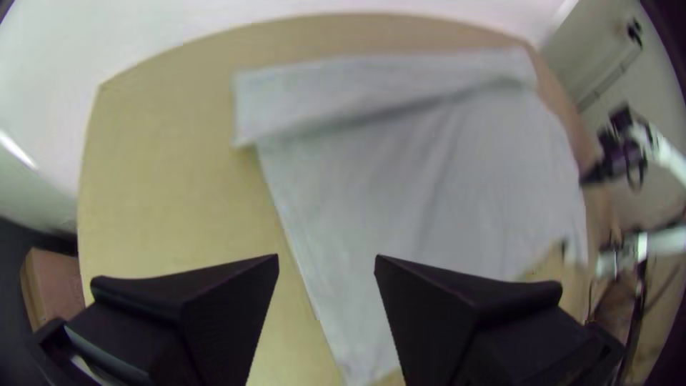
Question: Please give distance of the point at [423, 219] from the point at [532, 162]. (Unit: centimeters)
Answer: Around 27.6 cm

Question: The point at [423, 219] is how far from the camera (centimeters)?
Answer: Around 27.0 cm

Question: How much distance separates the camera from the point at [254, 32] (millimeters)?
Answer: Around 344 mm

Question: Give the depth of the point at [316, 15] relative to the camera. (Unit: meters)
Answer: Around 0.375 m

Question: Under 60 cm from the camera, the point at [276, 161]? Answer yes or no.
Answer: Yes

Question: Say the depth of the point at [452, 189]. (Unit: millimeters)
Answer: Around 287 mm

